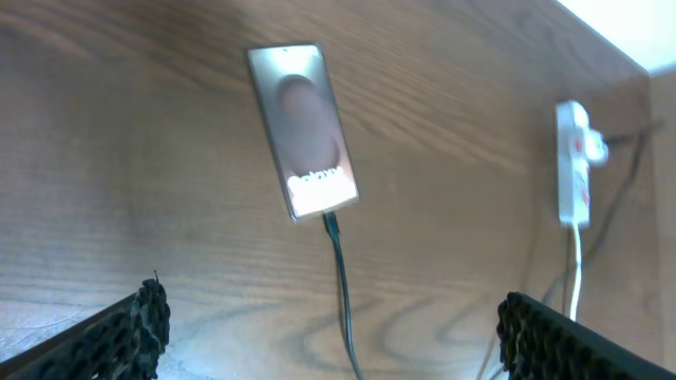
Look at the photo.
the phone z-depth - 326 millimetres
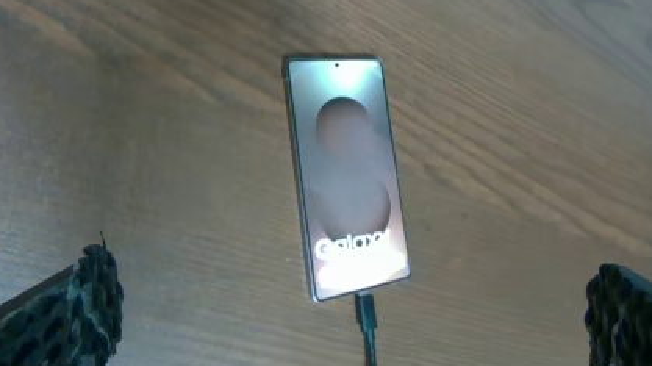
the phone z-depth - 360 millimetres
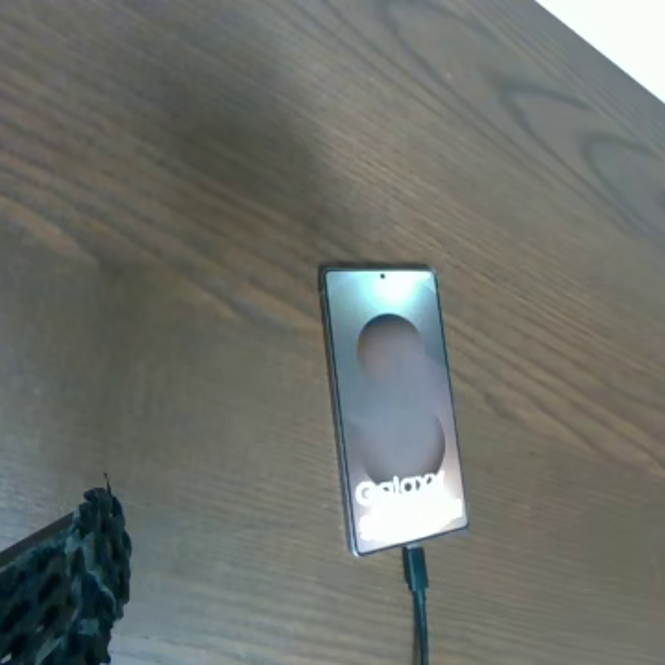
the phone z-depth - 360 millimetres
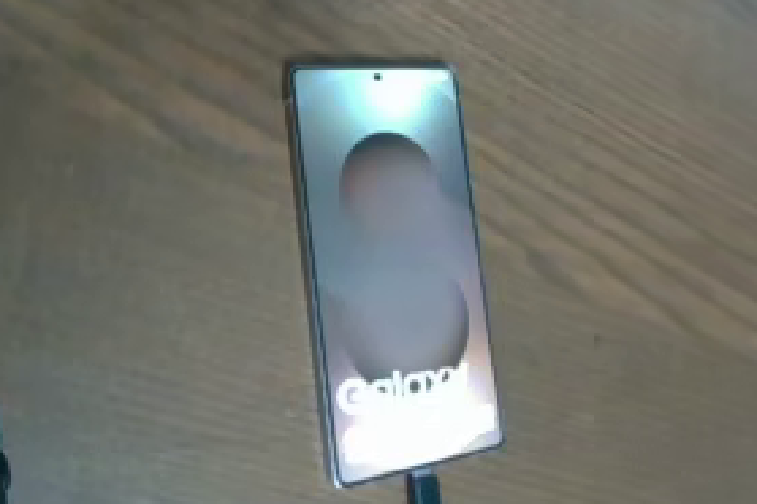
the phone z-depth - 360 millimetres
